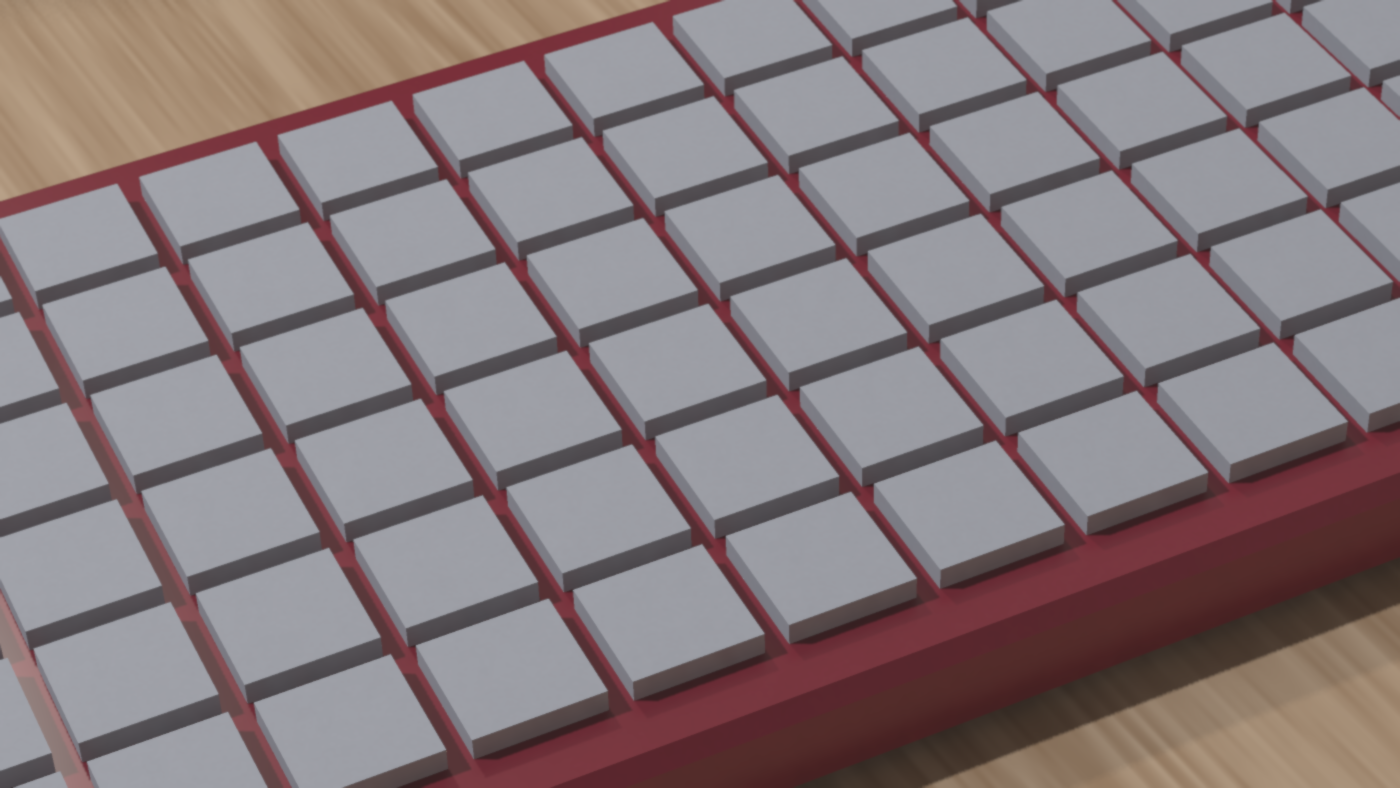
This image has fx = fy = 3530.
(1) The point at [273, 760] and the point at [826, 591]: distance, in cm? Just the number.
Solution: 6.4
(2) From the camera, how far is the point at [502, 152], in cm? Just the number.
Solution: 45.7
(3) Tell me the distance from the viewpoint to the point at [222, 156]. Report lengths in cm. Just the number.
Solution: 45.7
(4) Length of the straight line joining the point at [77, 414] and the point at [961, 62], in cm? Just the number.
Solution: 12.7
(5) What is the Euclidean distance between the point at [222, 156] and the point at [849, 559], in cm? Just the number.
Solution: 11.1
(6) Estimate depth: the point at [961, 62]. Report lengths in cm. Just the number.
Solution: 46.7
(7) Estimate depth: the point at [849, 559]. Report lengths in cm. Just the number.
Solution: 39.7
